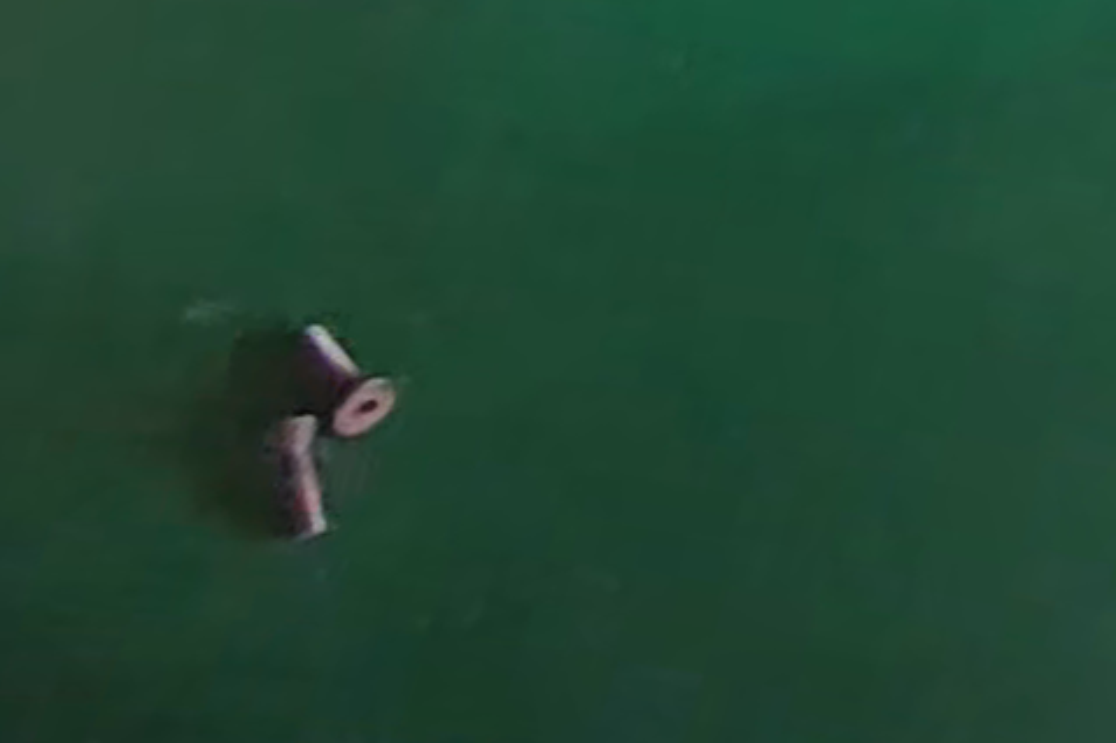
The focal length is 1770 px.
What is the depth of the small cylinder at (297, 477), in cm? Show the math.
Endpoints: (294, 416), (307, 541)
Real span ≈ 3.3 cm
Span in pixels = √((307 − 294)² + (541 − 416)²) = 126 px
Distance from the camera = focal length × real span / span in pixels = 1770 × 3.3 / 126 = 46.4 cm
